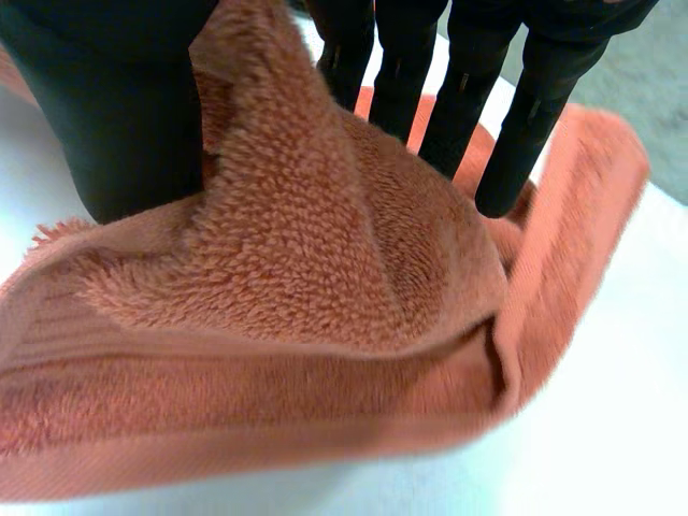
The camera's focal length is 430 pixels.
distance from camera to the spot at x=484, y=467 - 0.171 m
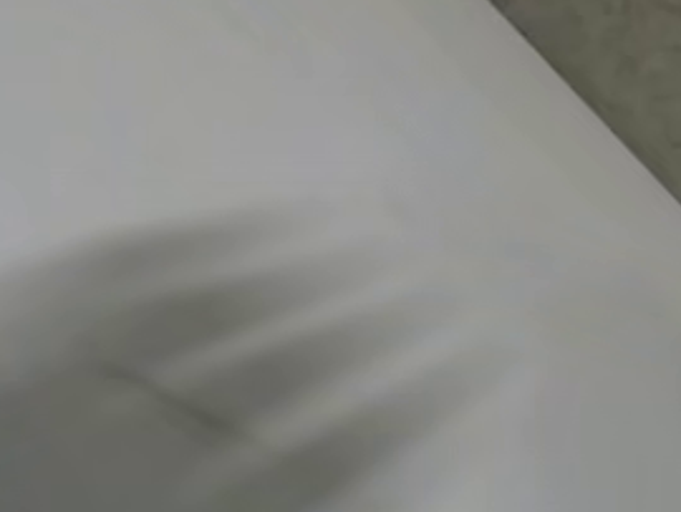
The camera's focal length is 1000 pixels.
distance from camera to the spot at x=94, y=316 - 0.238 m
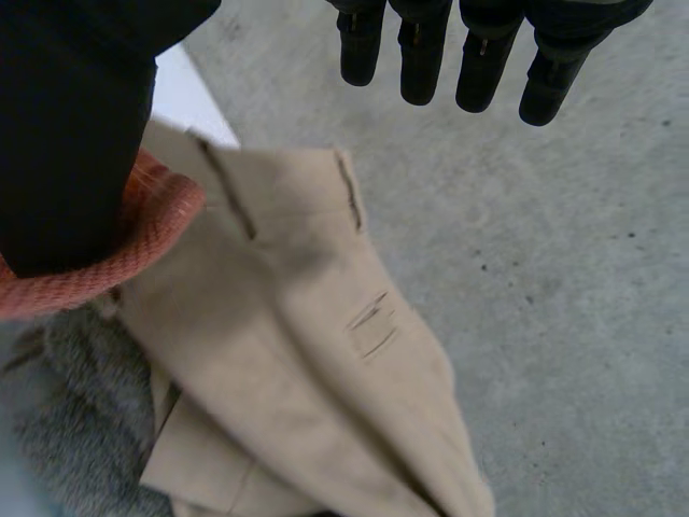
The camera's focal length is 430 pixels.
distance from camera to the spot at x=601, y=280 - 0.541 m
